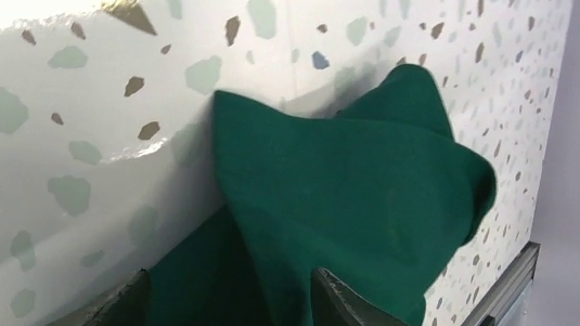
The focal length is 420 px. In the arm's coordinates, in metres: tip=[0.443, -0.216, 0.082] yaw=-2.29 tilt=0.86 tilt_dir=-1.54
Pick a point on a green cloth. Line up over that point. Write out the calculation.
Green cloth: pixel (369, 194)
Spot straight below the gripper: (143, 224)
Gap right in the image ≈ 0.100 m
Gap up in the image ≈ 0.008 m
Image right, in the arm's axes = (cos(yaw), sin(yaw)) = (cos(-2.29), sin(-2.29)) = (-0.659, -0.752)
Image up, in the arm's axes = (-sin(yaw), cos(yaw)) = (0.752, -0.659)
Move = gap right × image right + gap up × image up = 0.100 × (-0.659, -0.752) + 0.008 × (0.752, -0.659) = (-0.060, -0.080) m
New position = tip + move = (0.443, -0.216) + (-0.060, -0.080) = (0.383, -0.296) m
Length of the move = √((-0.060)² + (-0.080)²) = 0.100 m
Lined up to begin with (within 0.02 m)? 0.100 ≥ 0.02, so no
